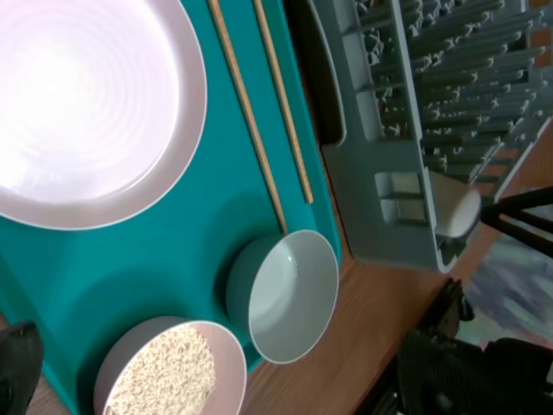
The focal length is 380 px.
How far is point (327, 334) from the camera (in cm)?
45.3
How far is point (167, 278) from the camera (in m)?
0.304
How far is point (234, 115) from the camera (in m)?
0.329
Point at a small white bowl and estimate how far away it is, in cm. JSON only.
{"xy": [283, 278], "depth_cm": 38.4}
